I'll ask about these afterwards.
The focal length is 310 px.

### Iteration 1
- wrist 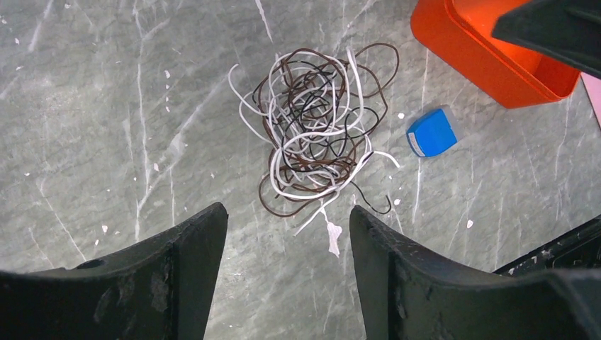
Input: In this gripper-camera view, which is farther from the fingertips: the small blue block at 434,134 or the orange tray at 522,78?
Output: orange tray

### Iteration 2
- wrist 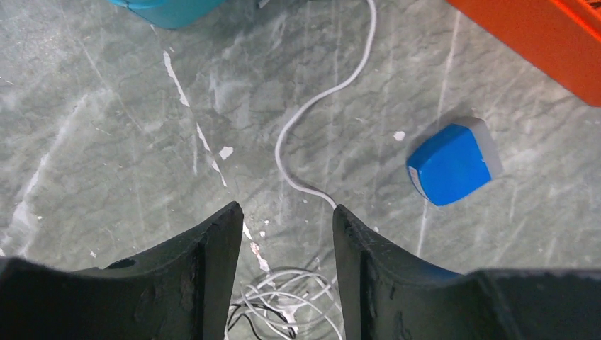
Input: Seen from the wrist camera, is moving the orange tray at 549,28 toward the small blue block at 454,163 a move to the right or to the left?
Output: left
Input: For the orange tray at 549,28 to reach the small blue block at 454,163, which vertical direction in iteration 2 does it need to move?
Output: down
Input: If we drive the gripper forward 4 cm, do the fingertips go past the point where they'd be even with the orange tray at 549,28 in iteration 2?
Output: No.
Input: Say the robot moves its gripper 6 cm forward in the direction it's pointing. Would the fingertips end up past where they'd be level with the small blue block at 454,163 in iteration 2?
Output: Yes.
